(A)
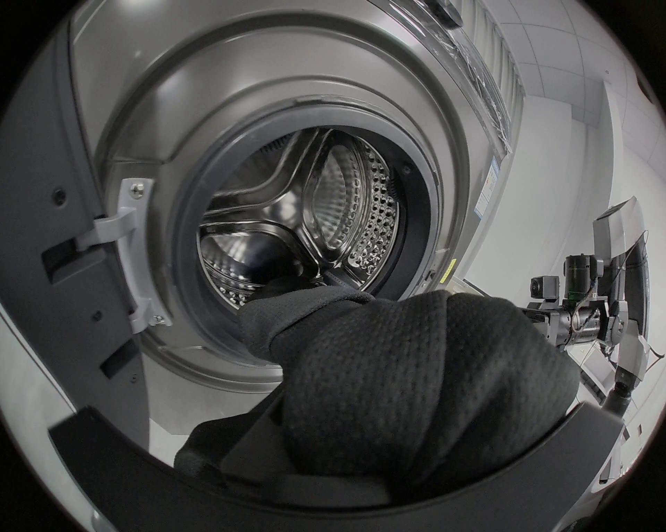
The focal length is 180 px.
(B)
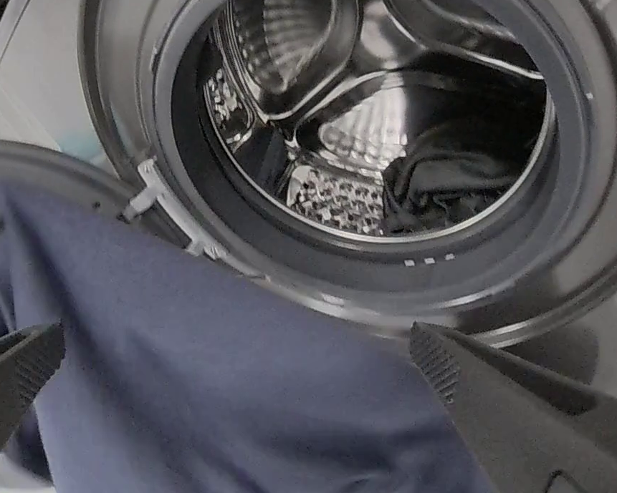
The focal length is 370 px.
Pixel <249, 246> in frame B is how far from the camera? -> About 369 mm
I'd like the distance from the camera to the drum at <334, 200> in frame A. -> About 470 mm
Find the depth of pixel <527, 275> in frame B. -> About 279 mm
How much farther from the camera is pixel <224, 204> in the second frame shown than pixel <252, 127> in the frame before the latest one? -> 268 mm
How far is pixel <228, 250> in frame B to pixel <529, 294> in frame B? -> About 278 mm
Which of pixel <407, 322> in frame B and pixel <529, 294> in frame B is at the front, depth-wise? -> Pixel <529, 294> in frame B
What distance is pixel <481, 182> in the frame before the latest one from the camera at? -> About 231 mm
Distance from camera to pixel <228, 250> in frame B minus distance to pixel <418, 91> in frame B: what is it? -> About -93 mm
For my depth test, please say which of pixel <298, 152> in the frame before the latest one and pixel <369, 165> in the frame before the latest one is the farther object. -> Pixel <369, 165> in the frame before the latest one
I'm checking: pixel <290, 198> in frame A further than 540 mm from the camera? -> Nope
